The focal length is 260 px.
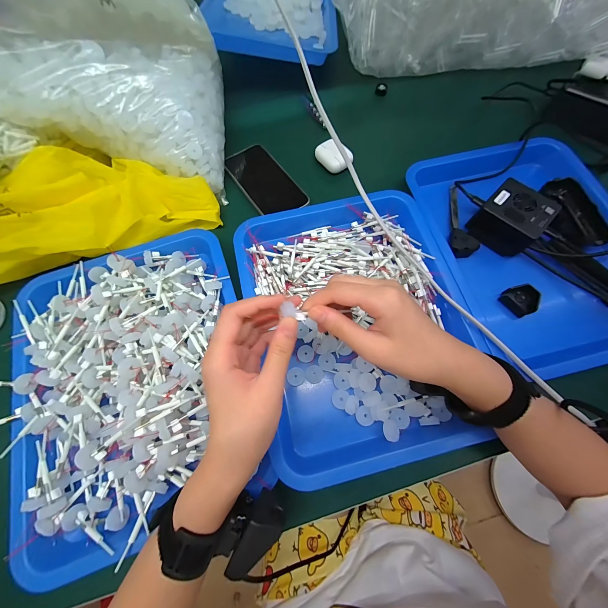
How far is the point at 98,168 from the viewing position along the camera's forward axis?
1.173 ft

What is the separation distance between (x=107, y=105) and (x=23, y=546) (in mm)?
470

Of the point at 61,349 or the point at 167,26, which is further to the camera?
the point at 167,26

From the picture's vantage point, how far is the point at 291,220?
14.89 inches

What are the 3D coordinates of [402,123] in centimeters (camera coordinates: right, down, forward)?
(18.8, -34.2, 49.3)

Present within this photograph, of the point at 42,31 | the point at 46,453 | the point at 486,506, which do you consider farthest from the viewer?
the point at 486,506

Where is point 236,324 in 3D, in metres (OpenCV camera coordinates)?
(-0.051, 0.015, 0.194)

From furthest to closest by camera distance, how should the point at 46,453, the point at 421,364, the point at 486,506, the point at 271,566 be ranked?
the point at 486,506, the point at 271,566, the point at 46,453, the point at 421,364

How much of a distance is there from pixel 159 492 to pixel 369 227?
0.404m

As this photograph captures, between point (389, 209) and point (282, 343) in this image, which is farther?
point (389, 209)

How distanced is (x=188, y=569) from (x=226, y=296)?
246 millimetres

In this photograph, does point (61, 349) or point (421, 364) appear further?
point (61, 349)

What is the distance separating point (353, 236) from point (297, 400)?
0.235 meters

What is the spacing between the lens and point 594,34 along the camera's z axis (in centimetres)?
45.0

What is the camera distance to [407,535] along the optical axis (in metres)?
0.396

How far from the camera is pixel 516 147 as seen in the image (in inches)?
15.55

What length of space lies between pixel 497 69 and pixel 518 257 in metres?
0.401

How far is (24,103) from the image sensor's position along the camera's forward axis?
29.4 centimetres

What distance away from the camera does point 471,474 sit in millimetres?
936

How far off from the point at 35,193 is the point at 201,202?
0.640 feet

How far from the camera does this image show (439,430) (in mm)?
280

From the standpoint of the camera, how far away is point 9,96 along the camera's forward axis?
290 mm

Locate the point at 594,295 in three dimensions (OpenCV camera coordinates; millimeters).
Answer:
(376, -10, 336)
